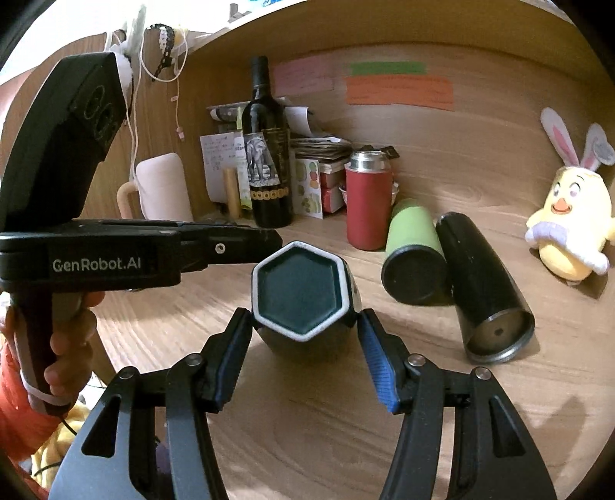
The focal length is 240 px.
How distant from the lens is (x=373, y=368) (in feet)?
0.286

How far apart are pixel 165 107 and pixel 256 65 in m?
0.200

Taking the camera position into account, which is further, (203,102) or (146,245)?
(203,102)

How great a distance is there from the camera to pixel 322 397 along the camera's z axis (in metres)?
0.144

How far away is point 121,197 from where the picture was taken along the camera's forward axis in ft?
0.943

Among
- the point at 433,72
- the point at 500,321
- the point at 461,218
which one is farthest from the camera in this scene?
the point at 433,72

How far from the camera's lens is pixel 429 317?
200 mm

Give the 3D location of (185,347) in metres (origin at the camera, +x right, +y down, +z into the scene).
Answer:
(-0.107, 0.084, 0.185)

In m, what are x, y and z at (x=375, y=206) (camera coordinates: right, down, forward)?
(0.092, -0.062, 0.285)

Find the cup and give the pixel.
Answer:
(302, 294)

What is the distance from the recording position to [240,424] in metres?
0.126

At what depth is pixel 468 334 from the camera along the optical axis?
13.6 centimetres

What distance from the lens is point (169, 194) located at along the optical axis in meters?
0.324

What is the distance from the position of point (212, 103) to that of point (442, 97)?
1.532ft

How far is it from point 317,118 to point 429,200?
29.3 cm

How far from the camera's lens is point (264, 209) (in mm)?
387

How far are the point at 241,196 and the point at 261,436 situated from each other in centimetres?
41.0

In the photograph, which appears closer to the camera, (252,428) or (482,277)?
(252,428)
